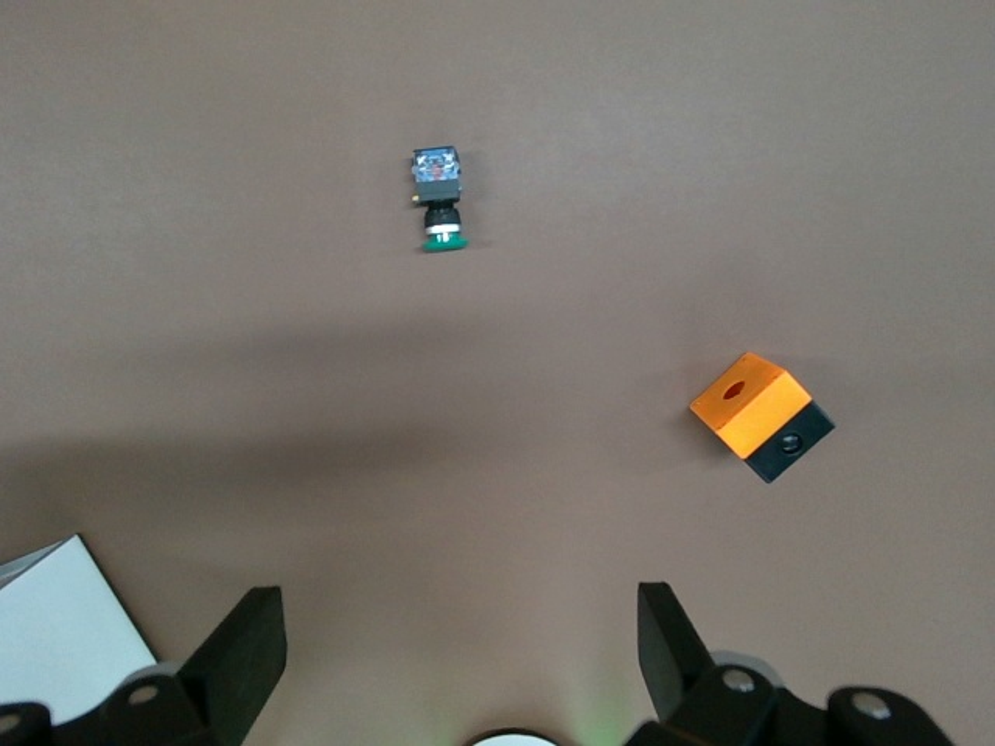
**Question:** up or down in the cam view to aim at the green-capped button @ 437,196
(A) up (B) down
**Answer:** A

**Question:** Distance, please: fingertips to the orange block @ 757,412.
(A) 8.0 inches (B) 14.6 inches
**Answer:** B

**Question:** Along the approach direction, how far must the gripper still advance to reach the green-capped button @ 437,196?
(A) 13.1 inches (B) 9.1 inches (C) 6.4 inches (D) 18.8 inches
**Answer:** A

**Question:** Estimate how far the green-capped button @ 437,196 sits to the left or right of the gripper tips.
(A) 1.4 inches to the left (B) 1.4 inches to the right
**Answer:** A

